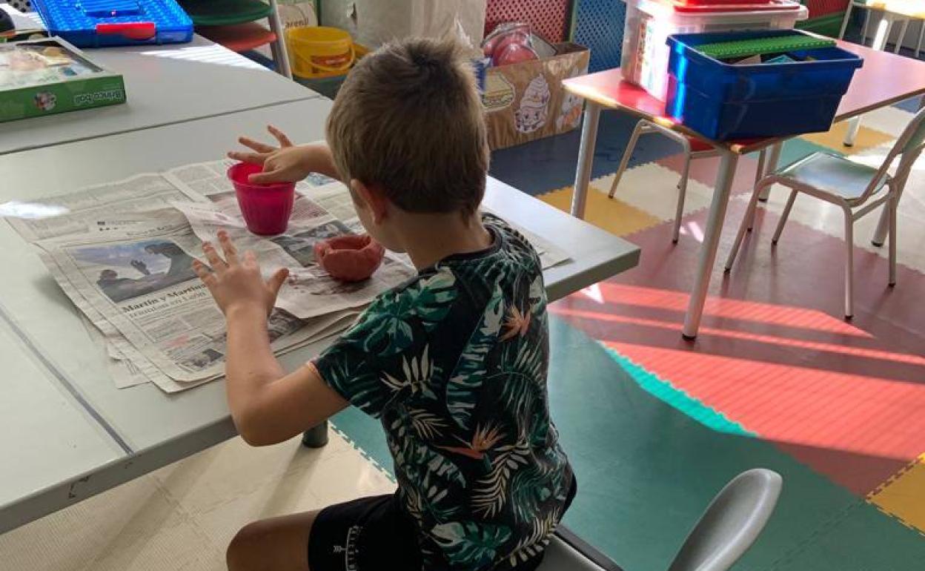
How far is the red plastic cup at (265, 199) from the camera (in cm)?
119.8
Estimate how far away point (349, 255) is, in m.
1.110
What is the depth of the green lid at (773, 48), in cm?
231.4
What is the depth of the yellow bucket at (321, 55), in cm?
337.3
